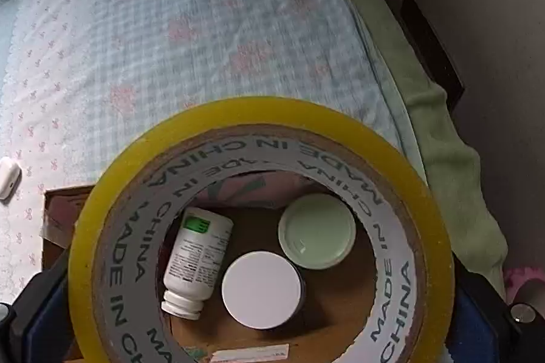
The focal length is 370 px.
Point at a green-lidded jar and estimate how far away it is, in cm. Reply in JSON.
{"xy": [317, 231], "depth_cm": 32.0}
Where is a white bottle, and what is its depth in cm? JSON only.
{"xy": [195, 261], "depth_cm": 32.4}
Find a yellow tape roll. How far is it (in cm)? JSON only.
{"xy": [414, 200], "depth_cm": 8.4}
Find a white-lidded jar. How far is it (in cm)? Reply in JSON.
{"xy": [262, 289], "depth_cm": 29.5}
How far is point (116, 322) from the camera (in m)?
0.09
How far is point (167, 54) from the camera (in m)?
0.48
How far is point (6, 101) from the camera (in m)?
0.50
